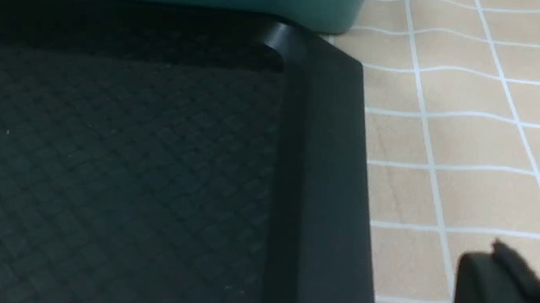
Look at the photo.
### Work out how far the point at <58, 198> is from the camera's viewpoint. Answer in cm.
30.7

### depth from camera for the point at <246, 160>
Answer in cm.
33.4

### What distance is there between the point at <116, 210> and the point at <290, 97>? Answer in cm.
11.1

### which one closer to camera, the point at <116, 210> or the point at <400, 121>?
point at <116, 210>

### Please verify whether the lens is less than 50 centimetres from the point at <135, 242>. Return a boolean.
true

